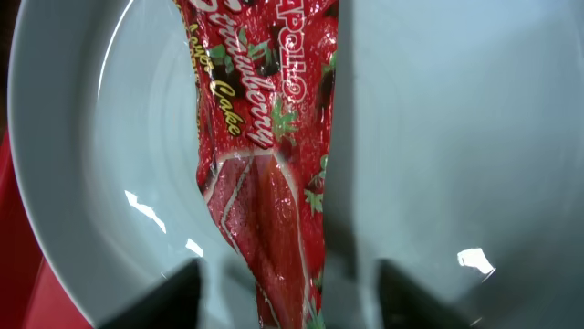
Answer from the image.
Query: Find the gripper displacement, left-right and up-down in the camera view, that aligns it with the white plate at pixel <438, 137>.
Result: right: 4.9 centimetres; up: 3.9 centimetres
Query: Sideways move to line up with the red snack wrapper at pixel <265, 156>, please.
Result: left: 0.7 centimetres
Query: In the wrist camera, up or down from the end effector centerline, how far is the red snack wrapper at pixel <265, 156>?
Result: up: 3.8 centimetres
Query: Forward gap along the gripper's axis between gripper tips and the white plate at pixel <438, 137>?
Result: 2.0 centimetres
